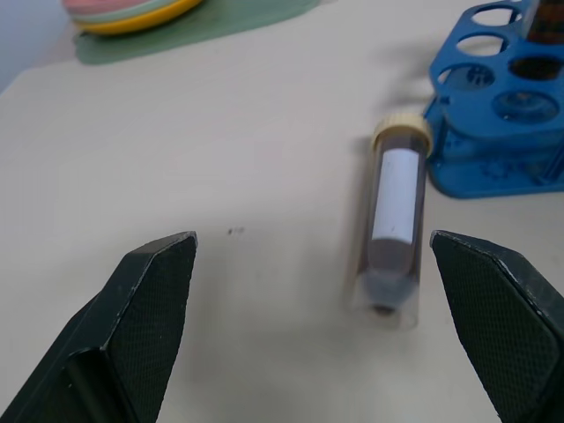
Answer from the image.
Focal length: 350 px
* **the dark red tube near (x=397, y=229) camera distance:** 159 millimetres
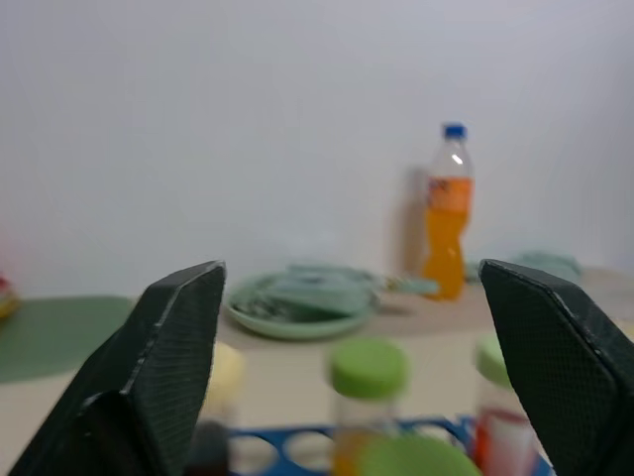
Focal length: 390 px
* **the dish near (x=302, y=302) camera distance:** 456 millimetres
